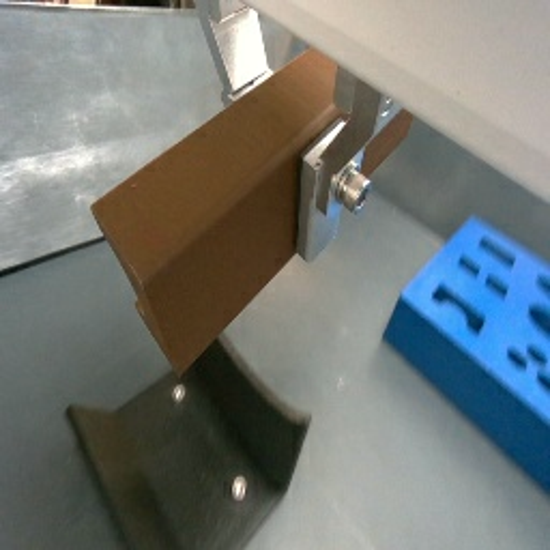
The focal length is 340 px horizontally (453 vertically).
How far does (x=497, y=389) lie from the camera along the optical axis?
0.296 m

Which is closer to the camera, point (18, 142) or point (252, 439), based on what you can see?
point (252, 439)

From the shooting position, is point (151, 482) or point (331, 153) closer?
point (331, 153)

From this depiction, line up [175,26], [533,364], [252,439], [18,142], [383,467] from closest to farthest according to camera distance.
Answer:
[252,439]
[383,467]
[533,364]
[18,142]
[175,26]

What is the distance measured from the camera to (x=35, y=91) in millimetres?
356

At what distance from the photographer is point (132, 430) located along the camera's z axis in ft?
0.821

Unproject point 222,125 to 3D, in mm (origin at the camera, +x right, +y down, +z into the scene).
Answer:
(-18, -43, 127)

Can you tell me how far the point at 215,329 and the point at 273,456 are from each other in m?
0.129

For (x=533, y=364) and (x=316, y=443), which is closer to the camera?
(x=316, y=443)

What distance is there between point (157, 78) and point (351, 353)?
1.185ft

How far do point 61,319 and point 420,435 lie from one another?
340mm

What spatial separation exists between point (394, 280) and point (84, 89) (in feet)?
1.376

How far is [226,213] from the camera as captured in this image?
111mm

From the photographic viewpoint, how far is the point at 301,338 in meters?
0.350

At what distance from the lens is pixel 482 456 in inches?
11.85

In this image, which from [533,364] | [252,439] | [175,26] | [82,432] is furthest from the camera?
[175,26]

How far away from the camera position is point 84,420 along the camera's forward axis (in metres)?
0.222

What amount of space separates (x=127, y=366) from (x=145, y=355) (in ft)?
0.053

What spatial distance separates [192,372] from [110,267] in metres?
0.143

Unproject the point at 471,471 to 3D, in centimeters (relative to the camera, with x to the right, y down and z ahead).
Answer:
(17.7, 12.9, 29.0)

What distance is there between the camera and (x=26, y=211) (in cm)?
33.8

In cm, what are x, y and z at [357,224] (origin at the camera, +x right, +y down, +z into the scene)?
(13.6, -5.8, 51.4)

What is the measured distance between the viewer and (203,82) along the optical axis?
1.597 ft
